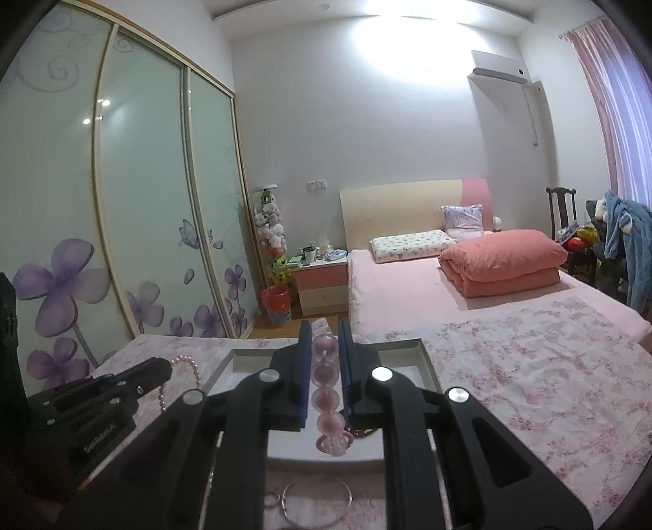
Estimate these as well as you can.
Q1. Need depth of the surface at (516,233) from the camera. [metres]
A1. 1.142 metres

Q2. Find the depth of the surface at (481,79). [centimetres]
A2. 174.0 centimetres

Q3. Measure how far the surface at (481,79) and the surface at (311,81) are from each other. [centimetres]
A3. 187.1 centimetres

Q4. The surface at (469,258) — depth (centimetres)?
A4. 110.1 centimetres

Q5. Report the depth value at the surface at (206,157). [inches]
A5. 64.2 inches

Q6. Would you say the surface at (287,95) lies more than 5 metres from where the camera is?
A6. no

